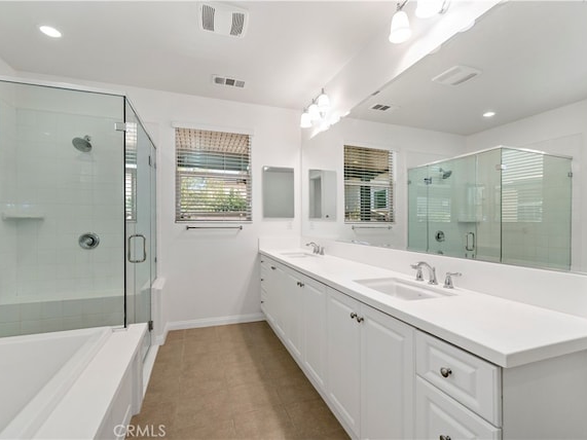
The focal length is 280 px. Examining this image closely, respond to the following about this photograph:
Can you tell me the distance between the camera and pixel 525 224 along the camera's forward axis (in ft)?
3.73

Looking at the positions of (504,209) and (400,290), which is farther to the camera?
(400,290)

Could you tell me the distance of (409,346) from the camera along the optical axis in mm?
1007

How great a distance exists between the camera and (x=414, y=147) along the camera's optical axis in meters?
1.72

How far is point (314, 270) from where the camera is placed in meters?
1.90

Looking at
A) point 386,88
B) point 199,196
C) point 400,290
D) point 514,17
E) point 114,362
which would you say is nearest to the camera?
point 514,17

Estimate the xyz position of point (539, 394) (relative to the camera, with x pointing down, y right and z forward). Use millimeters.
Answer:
(495, 700, 766)

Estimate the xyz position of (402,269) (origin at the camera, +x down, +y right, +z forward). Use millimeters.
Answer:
(329, 723, 1812)

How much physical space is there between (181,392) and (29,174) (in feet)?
7.08

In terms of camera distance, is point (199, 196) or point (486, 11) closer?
point (486, 11)

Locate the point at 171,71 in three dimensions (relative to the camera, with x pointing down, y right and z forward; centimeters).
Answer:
(-139, -114, 264)

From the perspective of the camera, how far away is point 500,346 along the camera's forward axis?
0.72 meters

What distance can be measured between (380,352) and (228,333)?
2.18 metres

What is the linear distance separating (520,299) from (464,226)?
0.41 meters

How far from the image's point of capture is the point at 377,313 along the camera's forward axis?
1.19 metres

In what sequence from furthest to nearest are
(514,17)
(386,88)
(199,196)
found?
(199,196) > (386,88) > (514,17)

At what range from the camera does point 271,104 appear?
11.0ft

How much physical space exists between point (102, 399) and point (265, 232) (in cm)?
241

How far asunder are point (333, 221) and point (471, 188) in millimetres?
1543

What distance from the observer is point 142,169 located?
7.95 feet

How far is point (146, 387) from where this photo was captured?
2.02 m

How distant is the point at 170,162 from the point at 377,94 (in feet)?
7.36
